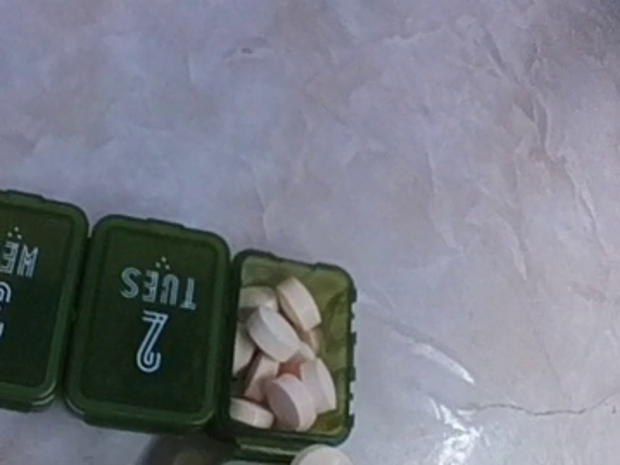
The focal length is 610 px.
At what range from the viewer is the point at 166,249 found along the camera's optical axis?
119mm

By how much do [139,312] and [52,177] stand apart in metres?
0.053

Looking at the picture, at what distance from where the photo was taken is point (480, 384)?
162 mm

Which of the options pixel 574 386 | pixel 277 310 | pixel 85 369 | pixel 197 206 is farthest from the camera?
pixel 574 386

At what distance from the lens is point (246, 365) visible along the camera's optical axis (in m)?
0.123

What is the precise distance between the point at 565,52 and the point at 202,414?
0.231 meters

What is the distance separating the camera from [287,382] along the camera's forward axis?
12.0 centimetres

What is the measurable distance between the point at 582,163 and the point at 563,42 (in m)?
0.071

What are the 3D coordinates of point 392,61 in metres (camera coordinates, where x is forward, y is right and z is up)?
(0.205, 0.029, 0.059)

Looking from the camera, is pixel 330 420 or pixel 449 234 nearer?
pixel 330 420

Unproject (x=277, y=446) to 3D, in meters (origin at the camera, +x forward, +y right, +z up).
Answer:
(0.116, -0.006, -0.043)

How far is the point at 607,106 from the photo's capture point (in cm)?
24.9

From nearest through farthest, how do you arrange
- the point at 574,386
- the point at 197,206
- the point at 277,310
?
the point at 277,310 < the point at 197,206 < the point at 574,386

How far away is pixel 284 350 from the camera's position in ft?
0.407

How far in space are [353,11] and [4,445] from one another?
0.178 metres

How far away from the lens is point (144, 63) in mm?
168

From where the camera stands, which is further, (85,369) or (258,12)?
(258,12)

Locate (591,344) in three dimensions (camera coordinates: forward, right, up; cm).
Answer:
(18.4, 9.3, -3.5)

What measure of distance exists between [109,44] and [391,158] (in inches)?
3.56

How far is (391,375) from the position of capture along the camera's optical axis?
0.153 m

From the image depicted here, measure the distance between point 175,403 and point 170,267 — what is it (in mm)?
27

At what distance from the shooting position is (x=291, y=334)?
127 millimetres
